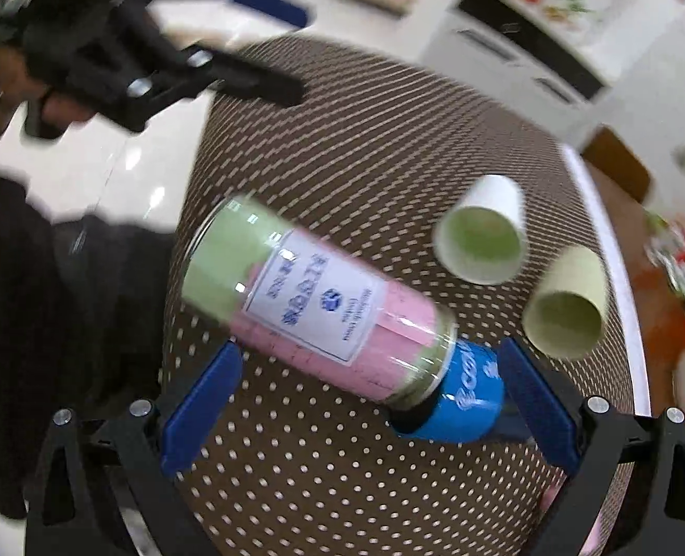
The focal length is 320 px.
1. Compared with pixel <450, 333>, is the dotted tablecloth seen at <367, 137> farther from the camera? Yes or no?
Yes
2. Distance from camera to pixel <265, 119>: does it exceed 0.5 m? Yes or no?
No
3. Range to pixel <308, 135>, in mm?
257 mm
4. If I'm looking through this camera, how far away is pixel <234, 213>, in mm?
135 mm
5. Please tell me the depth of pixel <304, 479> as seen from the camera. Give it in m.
0.161 m
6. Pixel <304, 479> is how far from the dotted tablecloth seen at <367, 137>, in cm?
28.3 cm
